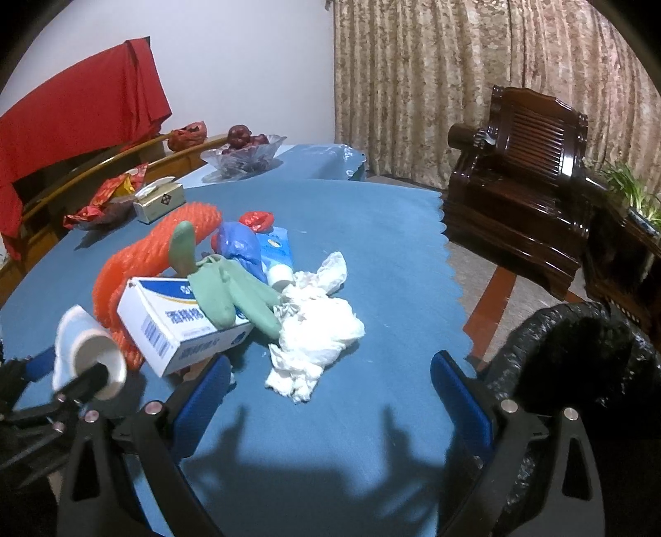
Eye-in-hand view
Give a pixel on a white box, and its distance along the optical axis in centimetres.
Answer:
(177, 331), 12cm
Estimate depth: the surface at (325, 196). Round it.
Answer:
44cm
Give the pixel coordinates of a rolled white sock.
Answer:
There isn't a rolled white sock in this view.
